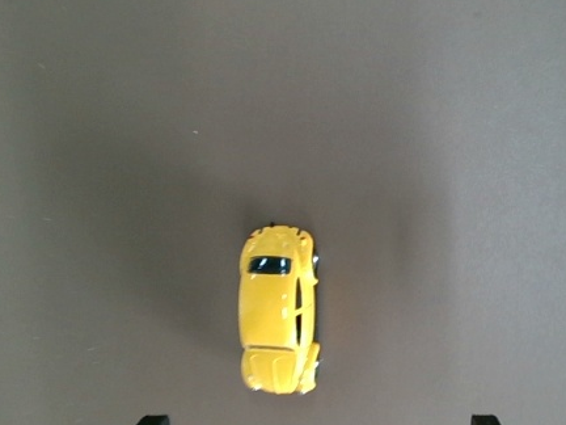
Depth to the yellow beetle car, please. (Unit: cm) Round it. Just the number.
29
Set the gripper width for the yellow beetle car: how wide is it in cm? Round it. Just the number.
5
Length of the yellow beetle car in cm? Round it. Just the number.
10
